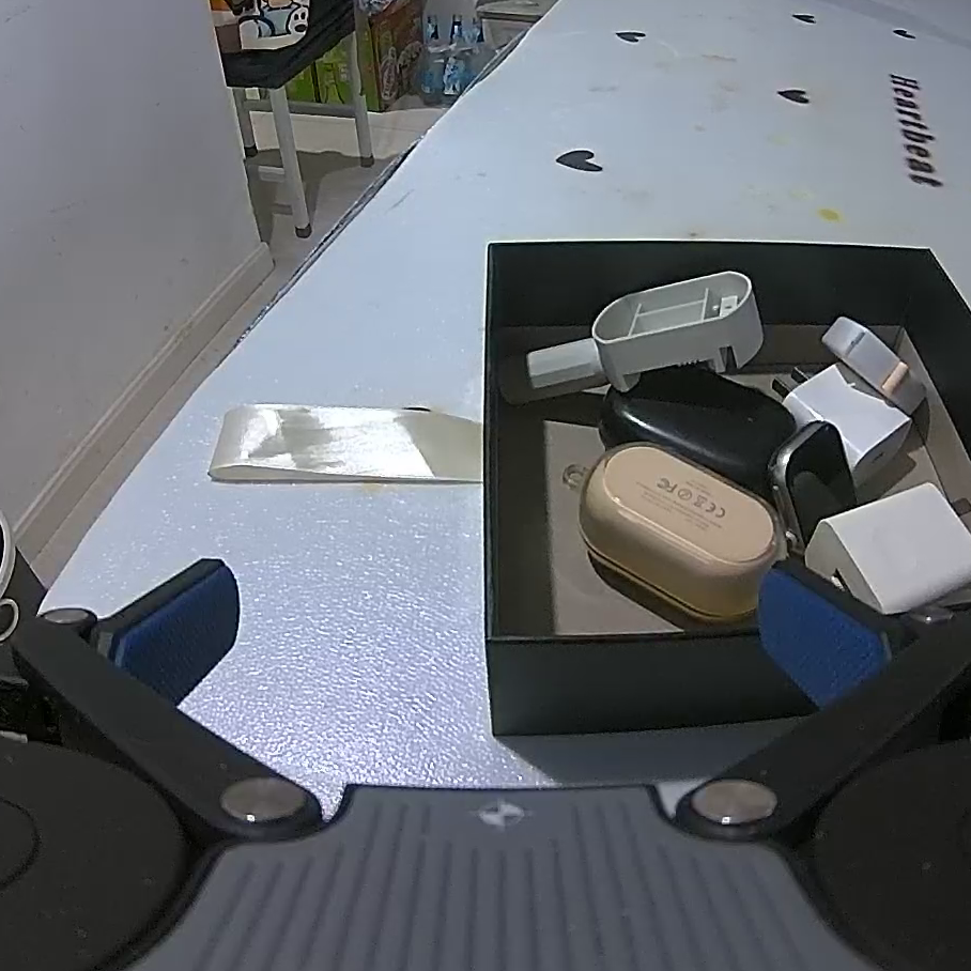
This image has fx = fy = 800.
An arm moving in from the image's right side grabs the first object it reaches horizontally. Which is it, the watch located at (x=817, y=474) or the strip located at (x=347, y=444)?
The watch.
Is the watch located at (x=817, y=474) closer to the right or left edge of the photo?
Right.
Taking max over x of the image's centre point and the box located at (x=715, y=682), which would be picked, the centre or the object?
The object.
